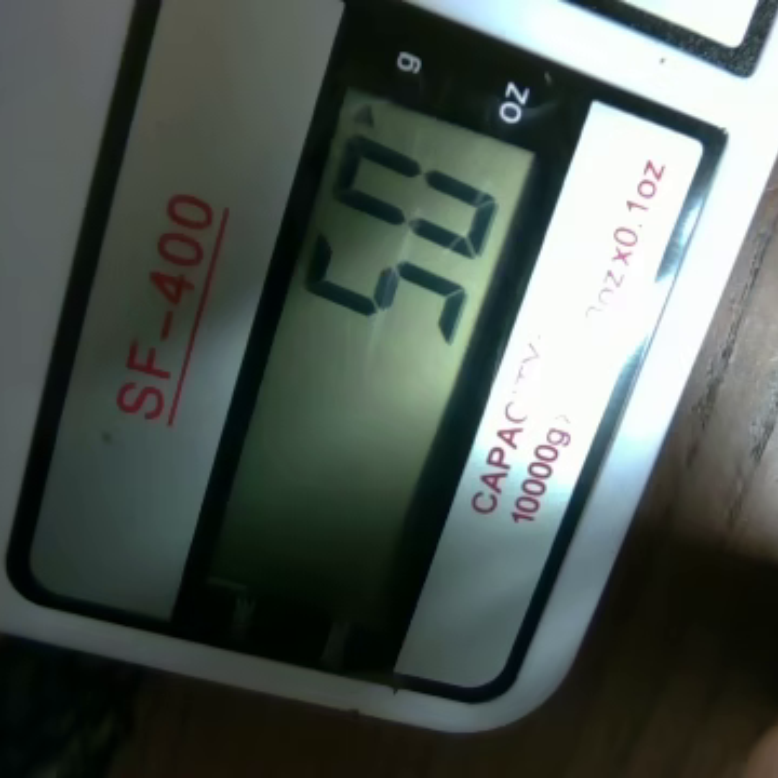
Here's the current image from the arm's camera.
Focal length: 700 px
Q: How wide is the display located at (420, 186) from the gripper's point of view (cm)? Round it.
A: 2
Q: What is the maximum extent of the display located at (420, 186) (cm)? Round it.
A: 5
Q: Straight-line distance, the scale located at (258, 269) to the display located at (420, 186) (cm)? Round it.
A: 2
